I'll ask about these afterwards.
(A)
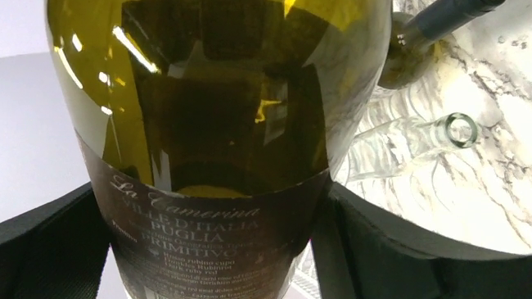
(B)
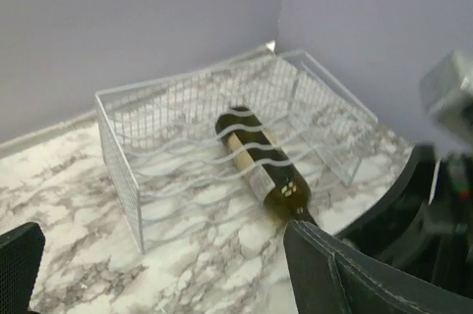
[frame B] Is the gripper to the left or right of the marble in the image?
right

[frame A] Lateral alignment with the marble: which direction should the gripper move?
right

